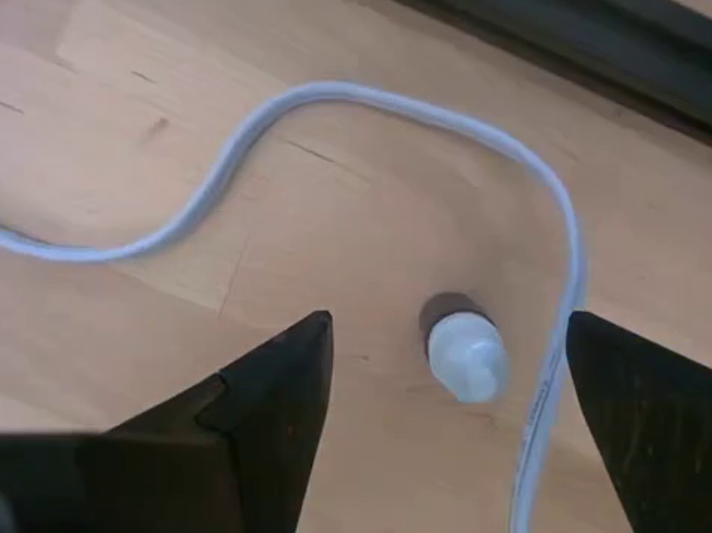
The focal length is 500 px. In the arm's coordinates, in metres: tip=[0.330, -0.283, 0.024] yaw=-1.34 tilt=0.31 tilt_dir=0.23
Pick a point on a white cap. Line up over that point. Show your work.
White cap: pixel (467, 351)
Where the gripper would land: (453, 342)
Error right in the image ≈ 0.004 m
Error up in the image ≈ -0.002 m
Image right, in the arm's axes = (cos(yaw), sin(yaw)) = (cos(-1.34), sin(-1.34)) = (0.229, -0.973)
Image up, in the arm's axes = (-sin(yaw), cos(yaw)) = (0.973, 0.229)
Move = error right × image right + error up × image up = 0.004 × (0.229, -0.973) + (-0.002) × (0.973, 0.229) = (-0.001, -0.004) m
Goal = tip + move = (0.330, -0.283) + (-0.001, -0.004) = (0.329, -0.287) m
Length of the move = √((-0.001)² + (-0.004)²) = 0.004 m
Already lined up (within 0.02 m)? 0.004 < 0.02, so yes
